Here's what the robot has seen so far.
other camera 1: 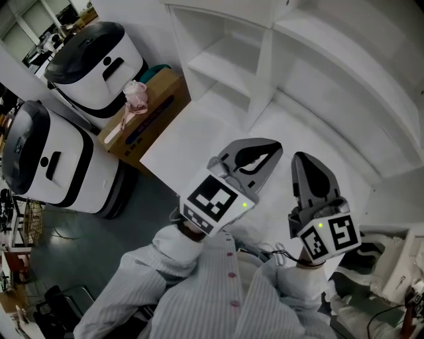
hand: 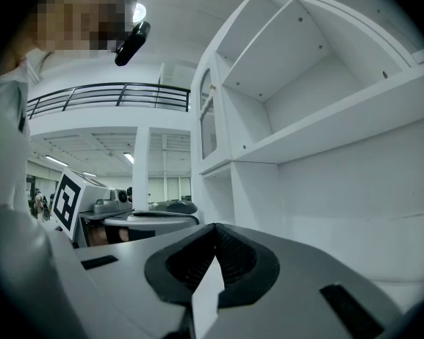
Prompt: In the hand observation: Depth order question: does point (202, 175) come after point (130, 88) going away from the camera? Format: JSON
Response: {"estimate": false}

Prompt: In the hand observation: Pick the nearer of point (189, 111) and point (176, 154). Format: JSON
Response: {"estimate": "point (189, 111)"}

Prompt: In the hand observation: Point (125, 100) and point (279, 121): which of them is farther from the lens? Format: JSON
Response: {"estimate": "point (125, 100)"}

